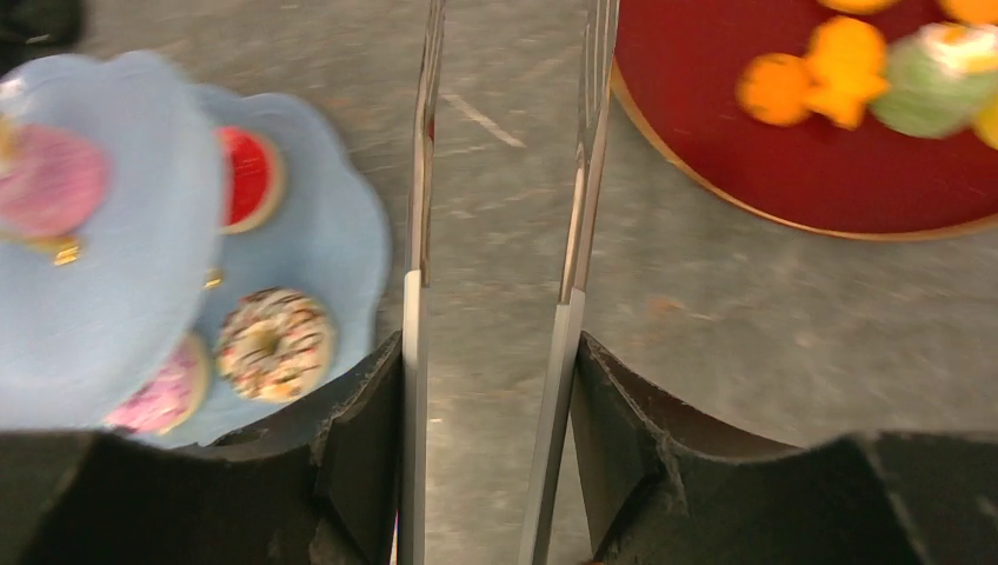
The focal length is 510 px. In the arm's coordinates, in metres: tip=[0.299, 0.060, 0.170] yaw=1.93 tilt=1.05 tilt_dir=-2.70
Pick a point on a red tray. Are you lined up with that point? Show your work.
Red tray: pixel (867, 183)
Where the gripper would land if it went straight down: (532, 353)
Offset right in the picture ~ 0.193 m
Offset up in the picture ~ 0.096 m
Picture right, in the arm's axes = (cos(yaw), sin(yaw)) = (cos(1.93), sin(1.93)) = (-0.352, 0.936)
Picture up, in the arm's axes = (-sin(yaw), cos(yaw)) = (-0.936, -0.352)
Move = offset right * picture right + offset up * picture up = 0.193 * (-0.352, 0.936) + 0.096 * (-0.936, -0.352) = (-0.158, 0.147) m
Goal = tip + move = (0.299, 0.060) + (-0.158, 0.147) = (0.141, 0.207) m
Length of the move = sqrt((-0.158)**2 + 0.147**2) = 0.216 m
Lined up (within 0.02 m)? 0.216 >= 0.02, so no
